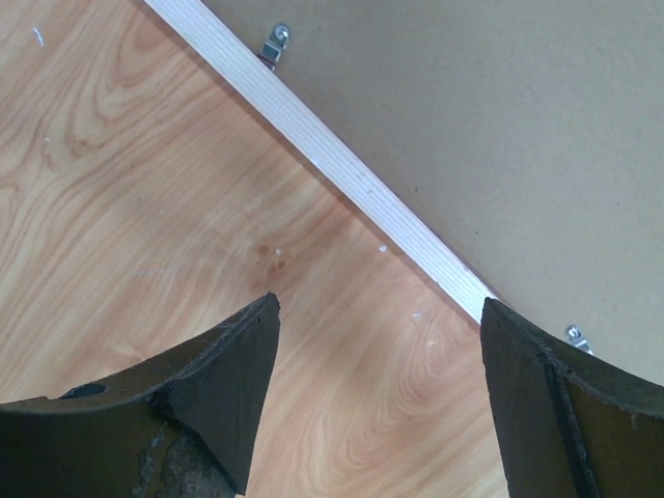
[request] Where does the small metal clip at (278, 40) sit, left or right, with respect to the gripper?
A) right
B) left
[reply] B) left
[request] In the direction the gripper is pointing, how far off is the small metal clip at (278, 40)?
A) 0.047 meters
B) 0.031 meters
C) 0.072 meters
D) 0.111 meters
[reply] D) 0.111 meters
